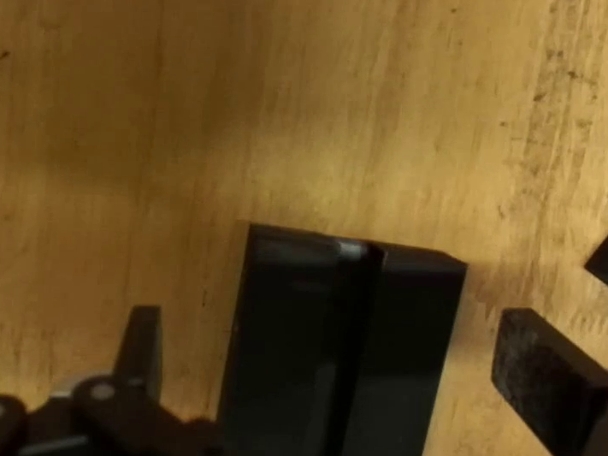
Checking the point at (20, 411) against the point at (50, 386), the one with less depth is the point at (20, 411).
The point at (443, 96) lies at roughly 19.5 centimetres from the camera.
Of the point at (187, 162) and the point at (443, 403), the one in front from the camera's view is the point at (187, 162).
Judging by eye, the point at (439, 153) is 19.8 centimetres from the camera.
The camera sees the point at (176, 346) at a depth of 19.4 centimetres.
